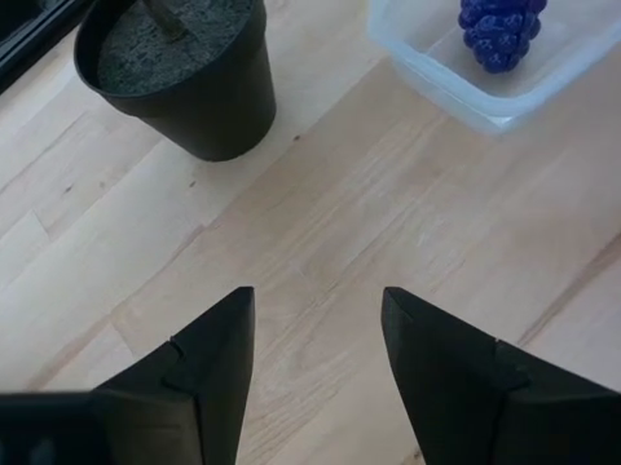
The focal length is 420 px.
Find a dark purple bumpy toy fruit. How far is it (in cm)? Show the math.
Location: (500, 23)
Edges: (465, 36), (534, 36)
Apparent size = 534 - 465 = 69 px
Real size ≈ 4.0 cm
Distance = focal length * real size / apparent size = 420 * 4.0 / 69 = 24.3 cm
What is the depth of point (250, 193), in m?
0.29
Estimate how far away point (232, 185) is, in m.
0.30
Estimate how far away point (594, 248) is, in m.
0.22
